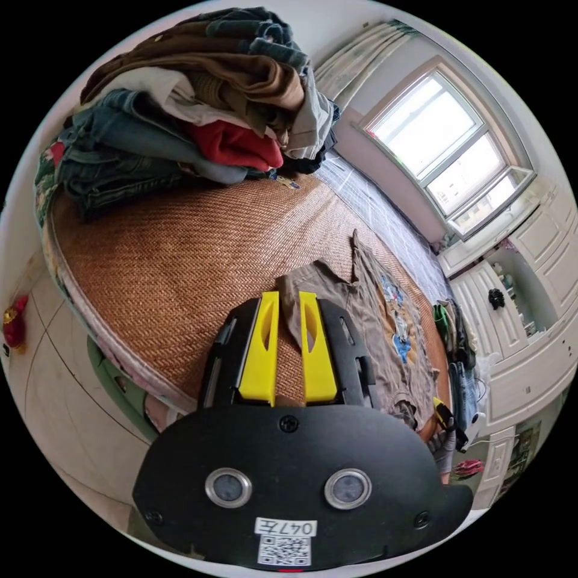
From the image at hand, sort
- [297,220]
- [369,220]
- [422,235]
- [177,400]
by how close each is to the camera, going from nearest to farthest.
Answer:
[177,400]
[297,220]
[369,220]
[422,235]

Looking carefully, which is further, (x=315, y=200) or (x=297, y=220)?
(x=315, y=200)

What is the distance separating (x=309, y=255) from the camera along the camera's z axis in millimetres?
919

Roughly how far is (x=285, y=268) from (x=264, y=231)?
0.690ft

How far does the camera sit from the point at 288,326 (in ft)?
2.05

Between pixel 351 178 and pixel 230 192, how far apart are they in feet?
12.04

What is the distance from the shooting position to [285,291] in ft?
2.20

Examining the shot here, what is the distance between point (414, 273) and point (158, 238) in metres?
3.26

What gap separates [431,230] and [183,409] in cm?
816.6

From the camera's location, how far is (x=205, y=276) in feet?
1.71

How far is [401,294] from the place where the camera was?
1549mm

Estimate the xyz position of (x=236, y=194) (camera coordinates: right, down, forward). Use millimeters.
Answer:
(-292, -531, 787)

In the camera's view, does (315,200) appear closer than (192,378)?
No

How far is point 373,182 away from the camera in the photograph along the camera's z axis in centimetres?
498.4

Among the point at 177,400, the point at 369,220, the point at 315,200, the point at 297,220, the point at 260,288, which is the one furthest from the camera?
the point at 369,220

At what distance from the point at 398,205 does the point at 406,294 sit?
5546 millimetres

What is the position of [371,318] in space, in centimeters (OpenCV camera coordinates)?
(50.6, 14.8, 99.1)

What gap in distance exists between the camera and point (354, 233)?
4.753 ft

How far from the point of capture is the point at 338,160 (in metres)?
3.82

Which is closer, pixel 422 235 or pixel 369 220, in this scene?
pixel 369 220

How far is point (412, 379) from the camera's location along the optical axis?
98.8 cm

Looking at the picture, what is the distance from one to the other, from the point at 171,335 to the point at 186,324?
5.5 cm

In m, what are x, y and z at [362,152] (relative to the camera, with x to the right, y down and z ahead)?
(2.475, -4.939, 4.370)
